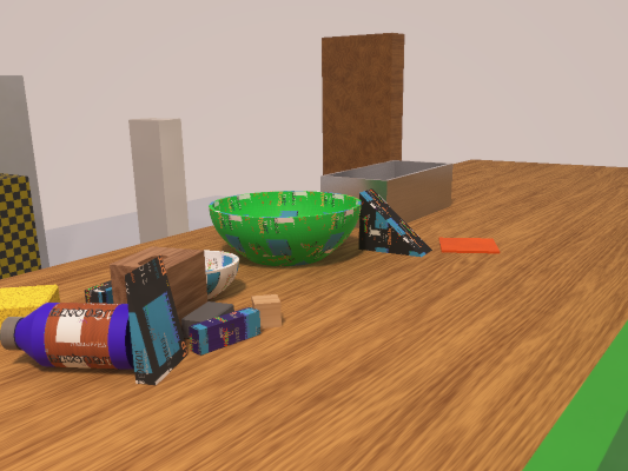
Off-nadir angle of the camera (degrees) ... 77
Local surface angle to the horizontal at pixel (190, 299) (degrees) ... 90
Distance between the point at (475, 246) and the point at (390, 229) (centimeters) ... 13.4
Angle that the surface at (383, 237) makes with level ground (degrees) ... 90
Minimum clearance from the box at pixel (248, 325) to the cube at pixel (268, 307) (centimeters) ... 0.7
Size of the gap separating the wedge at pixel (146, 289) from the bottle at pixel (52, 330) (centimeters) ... 0.9
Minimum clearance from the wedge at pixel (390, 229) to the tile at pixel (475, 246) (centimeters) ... 1.3
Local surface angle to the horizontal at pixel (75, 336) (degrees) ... 69
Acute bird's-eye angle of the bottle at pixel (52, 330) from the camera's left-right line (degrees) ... 6
